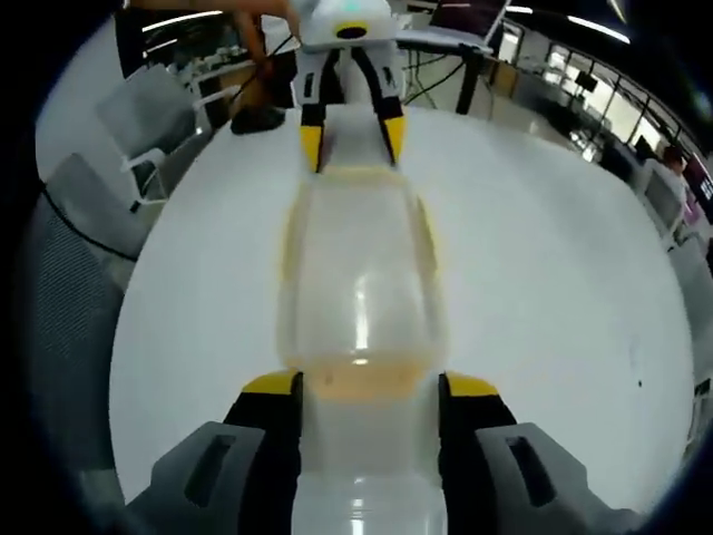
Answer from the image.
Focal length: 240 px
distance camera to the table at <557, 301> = 15.9 cm.
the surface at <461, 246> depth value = 18.3 cm.
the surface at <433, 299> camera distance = 15.9 cm.
